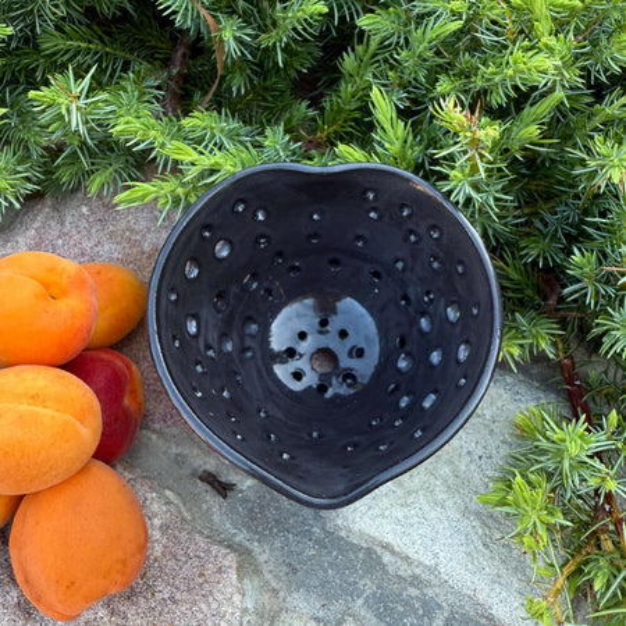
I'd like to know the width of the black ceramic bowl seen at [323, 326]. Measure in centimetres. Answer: 13.3cm
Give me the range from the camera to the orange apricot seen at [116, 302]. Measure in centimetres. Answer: 46.6cm
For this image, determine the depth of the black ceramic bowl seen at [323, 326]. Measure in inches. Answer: 19.0in
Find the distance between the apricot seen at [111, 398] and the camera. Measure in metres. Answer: 0.456m
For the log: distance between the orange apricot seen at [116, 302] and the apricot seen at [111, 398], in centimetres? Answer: 4.0cm
